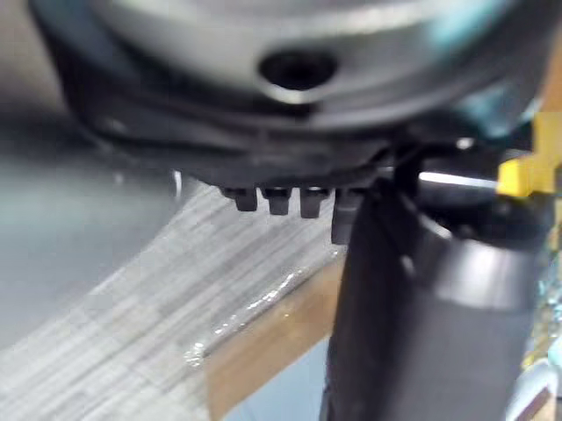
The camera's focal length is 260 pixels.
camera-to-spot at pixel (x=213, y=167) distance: 2.5in
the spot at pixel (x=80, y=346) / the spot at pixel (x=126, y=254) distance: 35.3in
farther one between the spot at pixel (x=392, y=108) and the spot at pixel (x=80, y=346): The spot at pixel (x=80, y=346)
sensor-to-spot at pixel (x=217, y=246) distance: 30.5in
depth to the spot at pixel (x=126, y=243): 3.3in
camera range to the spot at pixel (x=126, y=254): 3.5in
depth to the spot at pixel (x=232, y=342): 31.0in
